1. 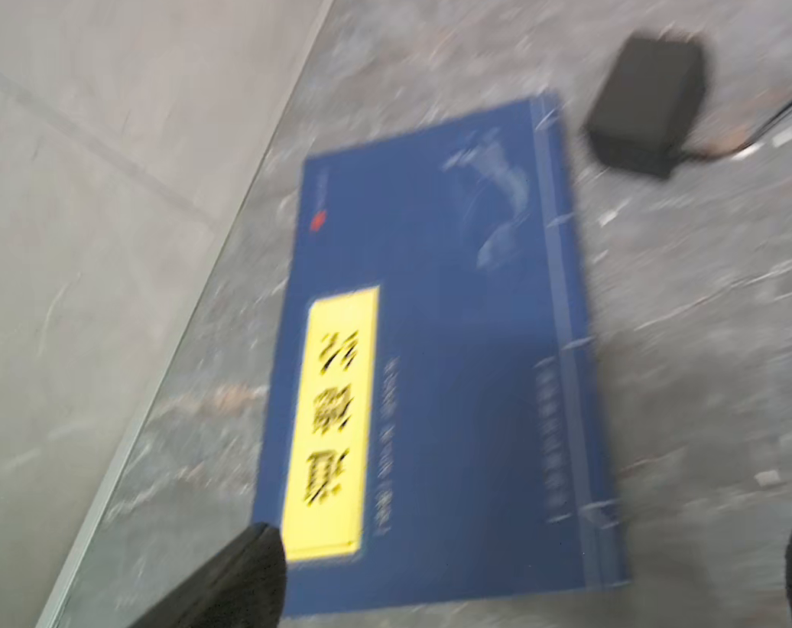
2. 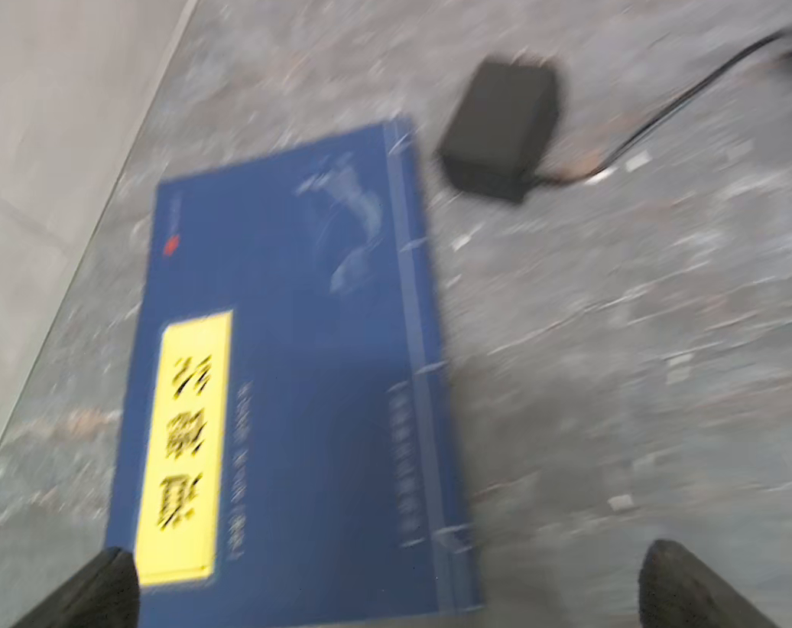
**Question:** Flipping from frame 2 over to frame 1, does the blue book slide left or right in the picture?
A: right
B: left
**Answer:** A: right

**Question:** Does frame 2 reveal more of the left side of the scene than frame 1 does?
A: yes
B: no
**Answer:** B: no

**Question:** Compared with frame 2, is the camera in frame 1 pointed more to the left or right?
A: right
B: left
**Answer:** B: left

